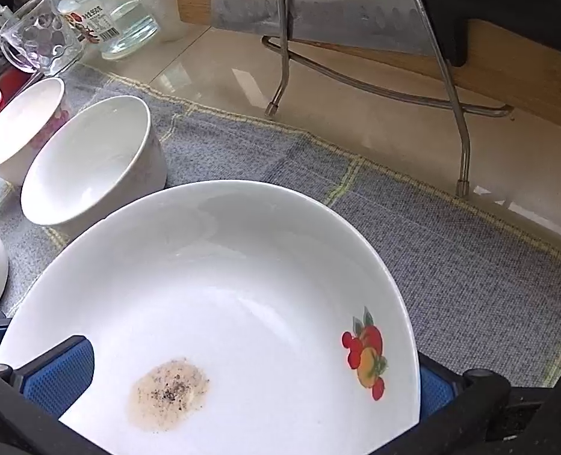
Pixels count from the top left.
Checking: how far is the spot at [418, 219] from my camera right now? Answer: 22.1 cm.
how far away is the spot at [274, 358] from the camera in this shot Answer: 14.6 cm.
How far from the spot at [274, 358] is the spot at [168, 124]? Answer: 23.9 cm.
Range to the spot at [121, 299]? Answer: 17.3 cm.
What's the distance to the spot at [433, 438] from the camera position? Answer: 6.7 cm.
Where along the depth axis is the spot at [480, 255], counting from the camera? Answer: 19.9 cm.
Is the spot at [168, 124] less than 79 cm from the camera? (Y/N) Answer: Y.
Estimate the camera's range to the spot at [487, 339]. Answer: 17.7 cm.
